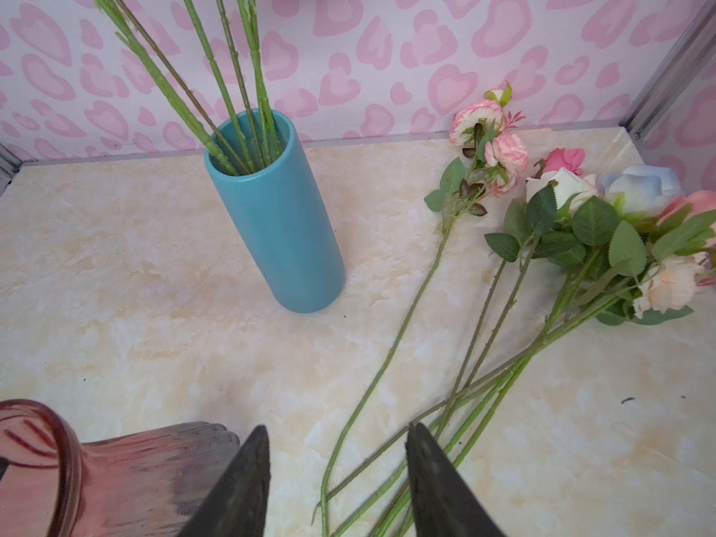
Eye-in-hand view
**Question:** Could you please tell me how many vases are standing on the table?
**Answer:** One vase

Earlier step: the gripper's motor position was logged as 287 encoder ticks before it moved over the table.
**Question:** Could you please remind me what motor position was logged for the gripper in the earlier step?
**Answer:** 287 encoder ticks

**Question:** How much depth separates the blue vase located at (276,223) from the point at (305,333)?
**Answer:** 138 mm

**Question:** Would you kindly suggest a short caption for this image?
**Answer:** Arranging flowers with a gripper

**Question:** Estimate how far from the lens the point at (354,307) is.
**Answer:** 385 mm

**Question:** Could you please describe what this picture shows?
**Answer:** A gripper's dark fingers reach over a marble-look surface with artificial-looking flowers lying on it, a container holding some green stems, and a reddish translucent object at the lower left, in front of a pink heart-patterned backdrop.

